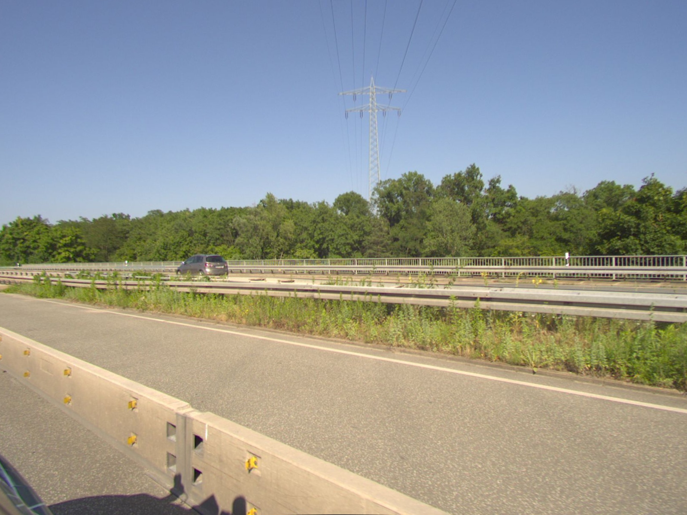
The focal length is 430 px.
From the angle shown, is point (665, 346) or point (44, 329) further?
point (44, 329)

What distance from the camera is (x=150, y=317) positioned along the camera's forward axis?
12414 mm

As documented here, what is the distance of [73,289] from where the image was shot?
19.4 metres

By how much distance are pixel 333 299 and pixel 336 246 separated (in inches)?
2253

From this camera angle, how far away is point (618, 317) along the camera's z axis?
5860 mm

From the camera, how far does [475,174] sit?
2980 inches

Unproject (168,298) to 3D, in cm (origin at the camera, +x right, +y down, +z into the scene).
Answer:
(-530, 123, 1299)

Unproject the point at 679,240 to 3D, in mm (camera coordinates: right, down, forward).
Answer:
(14126, -670, 18076)

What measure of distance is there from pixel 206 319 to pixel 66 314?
6163 mm

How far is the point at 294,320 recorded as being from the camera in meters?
9.46

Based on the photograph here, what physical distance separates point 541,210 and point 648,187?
54.7m

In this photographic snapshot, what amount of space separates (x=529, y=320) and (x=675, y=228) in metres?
17.2

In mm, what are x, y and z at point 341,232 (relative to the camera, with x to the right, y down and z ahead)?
(-205, -3897, 67694)

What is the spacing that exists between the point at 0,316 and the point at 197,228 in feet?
218

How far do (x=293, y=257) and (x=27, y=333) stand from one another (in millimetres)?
60957

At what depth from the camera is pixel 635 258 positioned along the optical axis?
19250 mm

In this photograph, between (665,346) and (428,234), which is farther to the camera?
(428,234)

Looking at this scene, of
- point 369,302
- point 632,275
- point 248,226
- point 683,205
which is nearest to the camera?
point 369,302

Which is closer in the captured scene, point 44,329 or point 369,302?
point 369,302

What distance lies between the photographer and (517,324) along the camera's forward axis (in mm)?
7291

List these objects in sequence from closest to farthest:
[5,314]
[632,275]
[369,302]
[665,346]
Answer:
[665,346] → [369,302] → [5,314] → [632,275]

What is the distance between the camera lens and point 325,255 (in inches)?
2858

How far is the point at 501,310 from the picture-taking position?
6.92 meters
